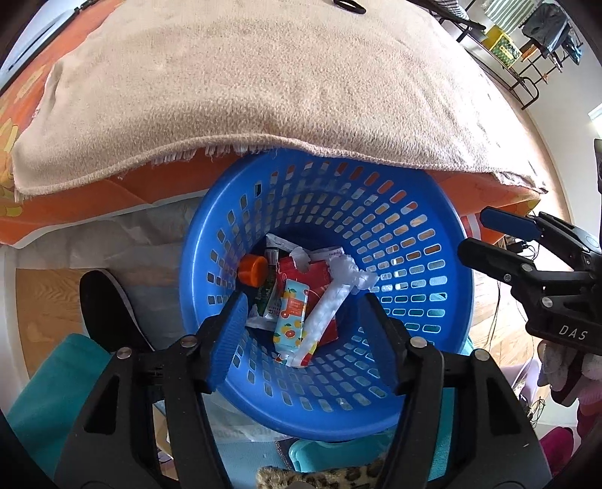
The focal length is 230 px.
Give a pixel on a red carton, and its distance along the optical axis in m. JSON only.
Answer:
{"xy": [320, 278], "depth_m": 0.334}

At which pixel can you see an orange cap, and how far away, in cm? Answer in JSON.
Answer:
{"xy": [253, 269], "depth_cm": 30.8}

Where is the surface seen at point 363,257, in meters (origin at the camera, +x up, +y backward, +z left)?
(-0.031, -0.353, -0.096)

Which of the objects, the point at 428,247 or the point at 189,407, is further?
the point at 428,247

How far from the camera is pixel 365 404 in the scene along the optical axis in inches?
6.26

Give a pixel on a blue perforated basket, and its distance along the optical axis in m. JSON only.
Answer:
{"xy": [414, 240], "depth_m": 0.248}

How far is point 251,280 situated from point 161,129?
0.246m

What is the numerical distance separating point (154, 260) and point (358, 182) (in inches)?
13.74

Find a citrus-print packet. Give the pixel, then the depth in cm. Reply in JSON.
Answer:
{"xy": [291, 316], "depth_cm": 29.3}

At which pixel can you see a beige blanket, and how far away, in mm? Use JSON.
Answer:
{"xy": [263, 82], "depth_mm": 107}

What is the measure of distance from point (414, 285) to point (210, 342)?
250 millimetres

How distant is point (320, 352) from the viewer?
1.045 feet

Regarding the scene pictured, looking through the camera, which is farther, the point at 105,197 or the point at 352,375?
the point at 352,375

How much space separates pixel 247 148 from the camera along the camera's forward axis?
0.105m

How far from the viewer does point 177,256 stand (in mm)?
356

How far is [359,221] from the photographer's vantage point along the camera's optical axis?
31.0 centimetres

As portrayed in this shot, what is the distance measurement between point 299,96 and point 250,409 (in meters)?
0.187

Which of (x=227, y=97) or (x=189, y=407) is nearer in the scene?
(x=189, y=407)

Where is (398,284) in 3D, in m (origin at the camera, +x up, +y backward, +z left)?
(-0.062, -0.287, -0.128)

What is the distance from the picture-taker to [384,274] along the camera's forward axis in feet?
1.036

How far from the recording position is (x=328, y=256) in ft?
1.131

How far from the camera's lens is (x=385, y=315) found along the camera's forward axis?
0.304 ft
